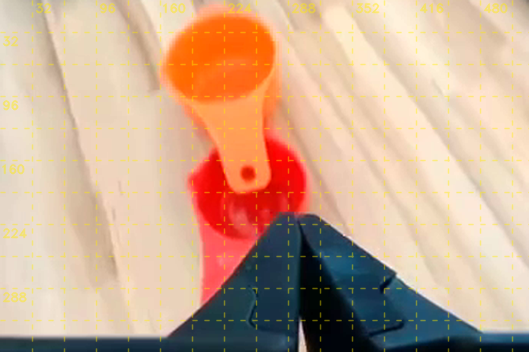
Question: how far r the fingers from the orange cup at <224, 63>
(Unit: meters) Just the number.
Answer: 0.314

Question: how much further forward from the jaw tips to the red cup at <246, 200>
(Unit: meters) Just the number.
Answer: 0.202

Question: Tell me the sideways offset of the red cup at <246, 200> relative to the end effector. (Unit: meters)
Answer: 0.016 left

